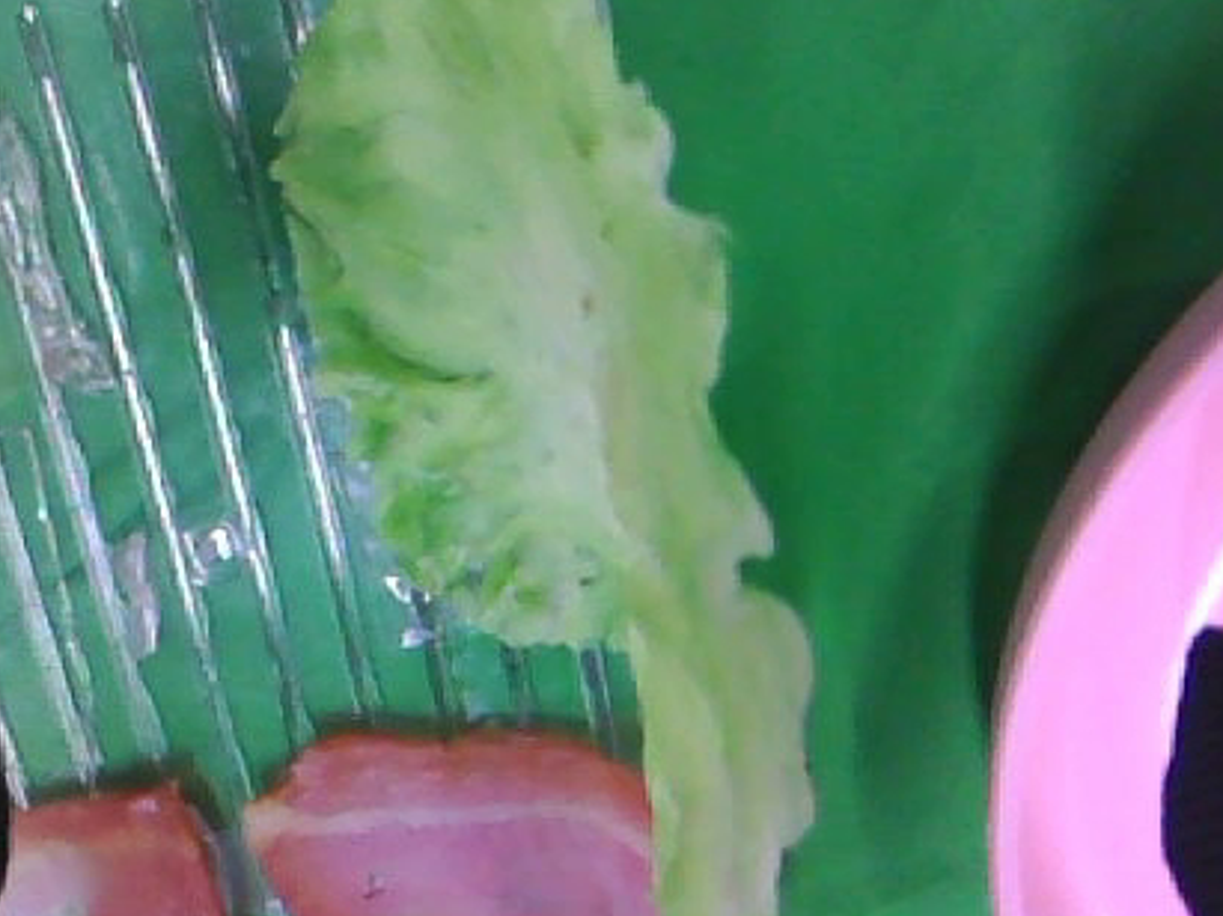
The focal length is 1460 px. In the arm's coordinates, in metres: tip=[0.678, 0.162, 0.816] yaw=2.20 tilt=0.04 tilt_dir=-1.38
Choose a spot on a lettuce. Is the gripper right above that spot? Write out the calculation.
Lettuce: pixel (441, 313)
Where the gripper would land: (594, 394)
Error right in the picture ≈ -0.019 m
Error up in the picture ≈ 0.011 m
Picture right, in the arm's axes = (cos(yaw), sin(yaw)) = (cos(2.20), sin(2.20)) = (-0.589, 0.808)
Picture up, in the arm's axes = (-sin(yaw), cos(yaw)) = (-0.808, -0.589)
Move = error right × picture right + error up × picture up = -0.019 × (-0.589, 0.808) + 0.011 × (-0.808, -0.589) = (0.002, -0.022) m
Goal = tip + move = (0.678, 0.162) + (0.002, -0.022) = (0.680, 0.140) m
Length of the move = √(0.002² + (-0.022)²) = 0.022 m
Lined up (within 0.02 m)? 0.022 ≥ 0.02, so no
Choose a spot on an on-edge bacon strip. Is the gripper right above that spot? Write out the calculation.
On-edge bacon strip: pixel (474, 872)
Where the gripper would land: (594, 394)
Error right in the picture ≈ -0.016 m
Error up in the picture ≈ -0.076 m
Picture right, in the arm's axes = (cos(yaw), sin(yaw)) = (cos(2.20), sin(2.20)) = (-0.589, 0.808)
Picture up, in the arm's axes = (-sin(yaw), cos(yaw)) = (-0.808, -0.589)
Move = error right × picture right + error up × picture up = -0.016 × (-0.589, 0.808) + (-0.076) × (-0.808, -0.589) = (0.071, 0.032) m
Goal = tip + move = (0.678, 0.162) + (0.071, 0.032) = (0.749, 0.194) m
Length of the move = √(0.071² + 0.032²) = 0.078 m
Lined up (within 0.02 m)? 0.078 ≥ 0.02, so no
